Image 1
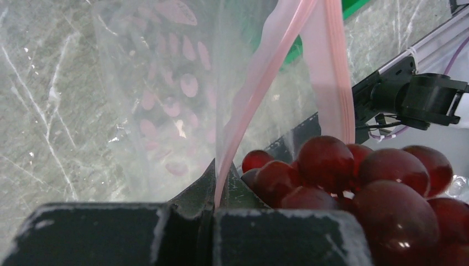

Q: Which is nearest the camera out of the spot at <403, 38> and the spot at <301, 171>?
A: spot at <301, 171>
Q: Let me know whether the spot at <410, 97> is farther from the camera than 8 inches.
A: yes
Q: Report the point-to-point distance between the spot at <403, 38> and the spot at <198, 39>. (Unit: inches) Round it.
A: 16
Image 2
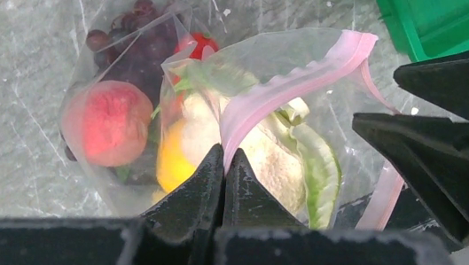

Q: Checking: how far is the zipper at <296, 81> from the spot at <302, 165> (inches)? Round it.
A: 4
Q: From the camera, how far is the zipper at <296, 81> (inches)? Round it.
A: 6
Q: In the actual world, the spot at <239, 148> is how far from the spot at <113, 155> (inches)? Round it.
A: 8
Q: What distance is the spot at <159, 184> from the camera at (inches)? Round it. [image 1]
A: 16
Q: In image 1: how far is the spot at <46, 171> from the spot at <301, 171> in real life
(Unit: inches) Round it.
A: 16
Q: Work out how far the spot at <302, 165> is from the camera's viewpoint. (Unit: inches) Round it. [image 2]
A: 9
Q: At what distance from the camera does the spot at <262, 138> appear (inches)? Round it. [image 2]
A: 9
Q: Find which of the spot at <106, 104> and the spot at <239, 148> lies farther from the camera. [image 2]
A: spot at <106, 104>
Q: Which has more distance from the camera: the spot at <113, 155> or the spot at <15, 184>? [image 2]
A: spot at <15, 184>
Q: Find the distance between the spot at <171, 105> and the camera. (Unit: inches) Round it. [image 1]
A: 15
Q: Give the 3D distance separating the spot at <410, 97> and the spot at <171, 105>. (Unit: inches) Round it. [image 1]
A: 15
